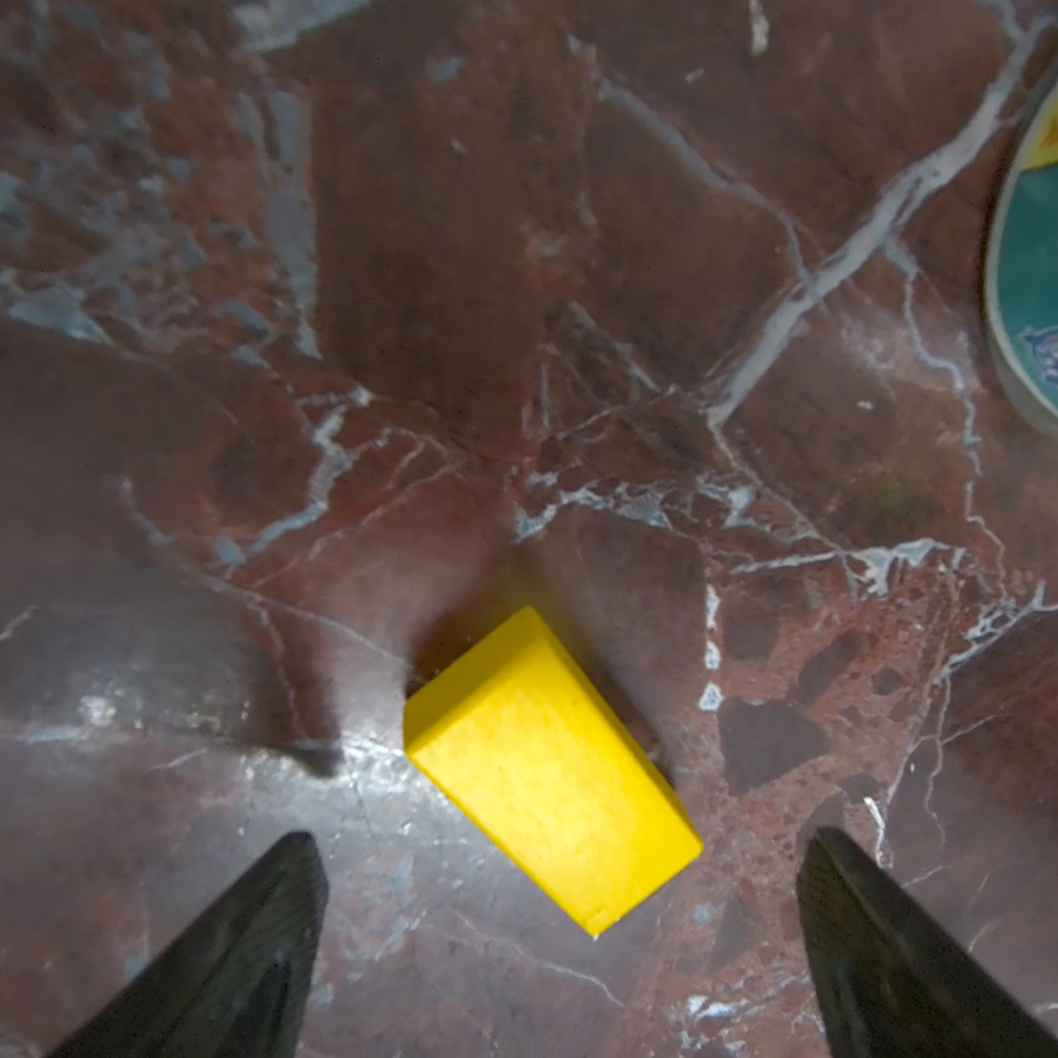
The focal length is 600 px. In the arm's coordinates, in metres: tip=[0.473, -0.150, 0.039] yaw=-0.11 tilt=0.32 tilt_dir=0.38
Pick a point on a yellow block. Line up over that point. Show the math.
Yellow block: at (516, 739)
Spot straight below the gripper: (546, 807)
Error right in the image ~ -0.005 m
Error up in the image ~ 0.015 m
Image right, in the arm's axes = (cos(yaw), sin(yaw)) = (cos(-0.11), sin(-0.11)) = (0.994, -0.110)
Image up, in the arm's axes = (-sin(yaw), cos(yaw)) = (0.110, 0.994)
Move = error right * image right + error up * image up = -0.005 * (0.994, -0.110) + 0.015 * (0.110, 0.994) = (-0.003, 0.015) m
New position = tip + move = (0.473, -0.150) + (-0.003, 0.015) = (0.470, -0.135) m
Distance to move = sqrt((-0.003)**2 + 0.015**2) = 0.015 m
Lined up already (within 0.02 m)? 0.015 < 0.02, so yes
